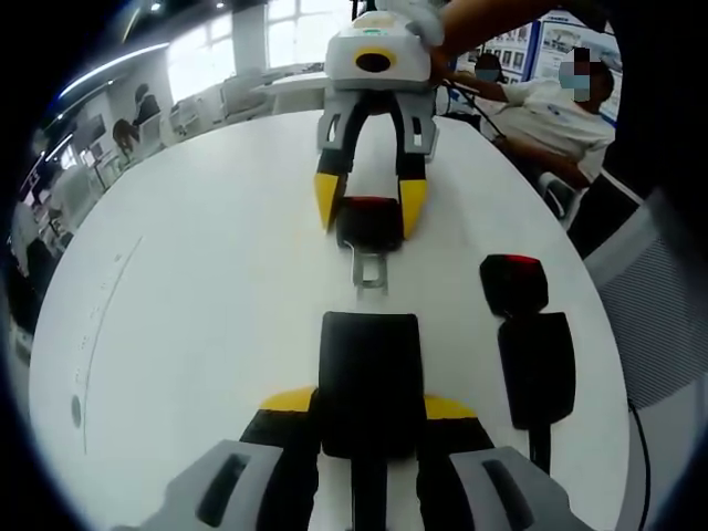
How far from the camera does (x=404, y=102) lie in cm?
14.9

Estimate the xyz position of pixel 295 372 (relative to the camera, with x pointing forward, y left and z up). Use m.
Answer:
(0.135, 0.041, -0.053)

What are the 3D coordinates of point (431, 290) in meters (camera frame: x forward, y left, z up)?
(0.171, -0.052, -0.003)

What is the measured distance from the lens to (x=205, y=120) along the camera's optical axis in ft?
8.196

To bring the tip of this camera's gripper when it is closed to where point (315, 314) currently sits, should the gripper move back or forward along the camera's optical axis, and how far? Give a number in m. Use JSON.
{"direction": "forward", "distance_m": 0.042}

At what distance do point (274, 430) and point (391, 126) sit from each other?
48.8cm

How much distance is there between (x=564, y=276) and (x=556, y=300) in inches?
1.75

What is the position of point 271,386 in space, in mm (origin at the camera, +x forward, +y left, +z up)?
(129, 56, -62)

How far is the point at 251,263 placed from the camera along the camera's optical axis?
18.2 centimetres

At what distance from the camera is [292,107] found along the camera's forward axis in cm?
163.4

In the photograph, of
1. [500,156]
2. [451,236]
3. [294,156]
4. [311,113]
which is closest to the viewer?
[451,236]

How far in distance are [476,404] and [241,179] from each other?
0.351m

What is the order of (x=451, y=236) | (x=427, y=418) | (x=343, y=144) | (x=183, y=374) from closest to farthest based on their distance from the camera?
(x=427, y=418), (x=183, y=374), (x=343, y=144), (x=451, y=236)

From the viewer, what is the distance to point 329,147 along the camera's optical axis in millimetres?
172

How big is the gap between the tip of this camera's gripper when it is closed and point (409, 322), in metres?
0.046

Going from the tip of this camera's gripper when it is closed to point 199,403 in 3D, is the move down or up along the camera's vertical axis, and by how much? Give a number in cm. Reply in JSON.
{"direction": "down", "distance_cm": 2.0}

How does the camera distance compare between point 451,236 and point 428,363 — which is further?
point 451,236

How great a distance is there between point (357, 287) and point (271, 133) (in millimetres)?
410

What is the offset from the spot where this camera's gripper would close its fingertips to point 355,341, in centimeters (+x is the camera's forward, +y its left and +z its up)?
(0.2, 0.7, 3.1)

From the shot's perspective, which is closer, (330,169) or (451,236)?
(330,169)

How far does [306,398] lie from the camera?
0.311 feet

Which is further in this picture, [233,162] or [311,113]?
[311,113]

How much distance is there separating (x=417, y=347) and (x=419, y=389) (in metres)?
0.023

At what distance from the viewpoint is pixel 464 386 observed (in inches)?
5.13

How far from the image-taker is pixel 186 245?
197 millimetres

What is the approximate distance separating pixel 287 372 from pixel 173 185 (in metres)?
0.393

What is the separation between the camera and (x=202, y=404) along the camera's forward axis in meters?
0.116
